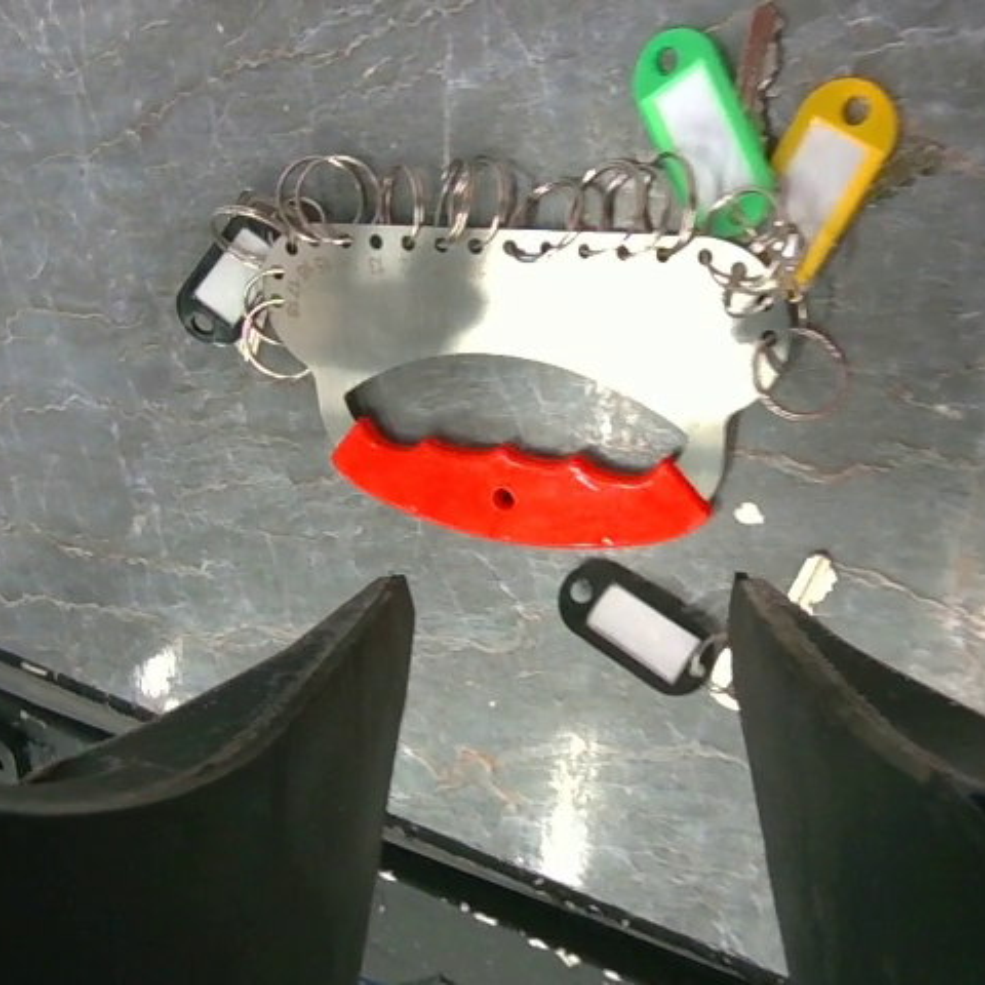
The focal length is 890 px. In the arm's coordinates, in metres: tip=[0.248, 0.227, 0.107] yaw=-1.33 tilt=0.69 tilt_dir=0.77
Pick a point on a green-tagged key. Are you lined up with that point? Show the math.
Green-tagged key: pixel (684, 91)
Where the gripper would land if lowered straight down: (705, 465)
Error right in the picture ≈ -0.007 m
Error up in the picture ≈ 0.089 m
Picture right, in the arm's axes = (cos(yaw), sin(yaw)) = (cos(-1.33), sin(-1.33)) = (0.238, -0.971)
Picture up, in the arm's axes = (-sin(yaw), cos(yaw)) = (0.971, 0.238)
Move = error right * picture right + error up * picture up = -0.007 * (0.238, -0.971) + 0.089 * (0.971, 0.238) = (0.085, 0.028) m
Target = tip + move = (0.248, 0.227) + (0.085, 0.028) = (0.333, 0.255) m
Length of the move = sqrt(0.085^2 + 0.028^2) = 0.089 m
Lined up (within 0.02 m)? 0.089 >= 0.02, so no
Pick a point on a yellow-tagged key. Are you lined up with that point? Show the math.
Yellow-tagged key: pixel (842, 138)
Where the gripper would land if lowered straight down: (705, 465)
Error right in the picture ≈ 0.029 m
Error up in the picture ≈ 0.077 m
Picture right, in the arm's axes = (cos(yaw), sin(yaw)) = (cos(-1.33), sin(-1.33)) = (0.238, -0.971)
Picture up, in the arm's axes = (-sin(yaw), cos(yaw)) = (0.971, 0.238)
Move = error right * picture right + error up * picture up = 0.029 * (0.238, -0.971) + 0.077 * (0.971, 0.238) = (0.082, -0.010) m
Target = tip + move = (0.248, 0.227) + (0.082, -0.010) = (0.330, 0.217) m
Length of the move = sqrt(0.082^2 + (-0.010)^2) = 0.083 m
Lined up (within 0.02 m)? 0.083 >= 0.02, so no
